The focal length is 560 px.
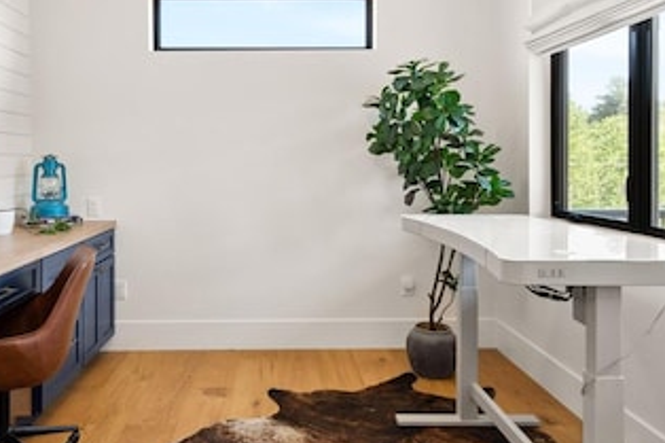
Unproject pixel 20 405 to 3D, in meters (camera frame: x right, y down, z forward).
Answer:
(-1.48, 0.86, 2.56)

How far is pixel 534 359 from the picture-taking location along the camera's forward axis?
3337 mm

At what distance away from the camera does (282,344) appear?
3.66 m

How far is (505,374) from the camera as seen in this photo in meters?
3.41

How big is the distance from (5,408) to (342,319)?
2049 millimetres

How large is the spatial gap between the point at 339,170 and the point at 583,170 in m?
1.38

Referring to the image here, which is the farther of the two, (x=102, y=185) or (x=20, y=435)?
(x=102, y=185)

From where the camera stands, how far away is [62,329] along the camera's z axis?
2.00m

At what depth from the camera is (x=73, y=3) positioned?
132 inches

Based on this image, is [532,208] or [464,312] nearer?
[464,312]

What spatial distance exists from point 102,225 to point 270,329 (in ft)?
4.08

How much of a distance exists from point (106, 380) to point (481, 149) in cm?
257

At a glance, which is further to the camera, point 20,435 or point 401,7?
point 401,7

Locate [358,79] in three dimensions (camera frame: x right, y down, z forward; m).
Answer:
(0.15, -0.93, 3.57)

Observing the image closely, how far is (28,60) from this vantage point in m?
3.32

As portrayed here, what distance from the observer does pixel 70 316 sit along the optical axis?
2.04 metres

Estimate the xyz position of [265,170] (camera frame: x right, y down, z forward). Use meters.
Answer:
(-0.45, -0.34, 3.56)

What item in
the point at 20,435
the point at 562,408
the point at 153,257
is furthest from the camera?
the point at 153,257

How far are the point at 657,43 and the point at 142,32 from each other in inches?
110

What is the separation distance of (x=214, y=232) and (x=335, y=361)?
3.61 feet

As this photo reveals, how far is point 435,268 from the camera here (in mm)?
3710

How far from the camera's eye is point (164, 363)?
338cm

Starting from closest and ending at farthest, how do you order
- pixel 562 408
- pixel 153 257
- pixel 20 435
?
pixel 20 435
pixel 562 408
pixel 153 257
